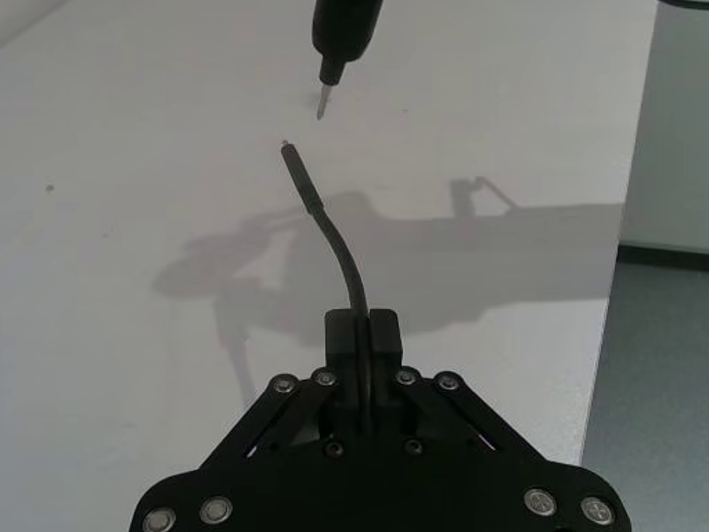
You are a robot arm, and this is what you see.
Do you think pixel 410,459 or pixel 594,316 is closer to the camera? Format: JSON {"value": "pixel 410,459"}
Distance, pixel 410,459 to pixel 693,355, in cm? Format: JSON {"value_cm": 119.9}
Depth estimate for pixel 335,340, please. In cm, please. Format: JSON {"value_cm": 16.3}
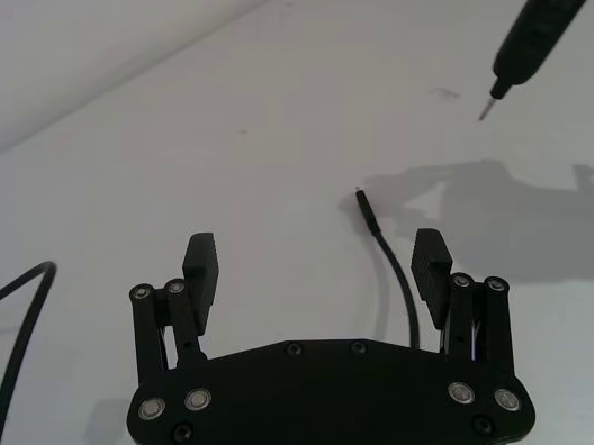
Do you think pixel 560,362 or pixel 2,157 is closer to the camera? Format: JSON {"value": "pixel 560,362"}
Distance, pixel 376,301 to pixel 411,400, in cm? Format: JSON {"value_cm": 19.7}
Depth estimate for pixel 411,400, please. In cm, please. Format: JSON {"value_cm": 10.4}
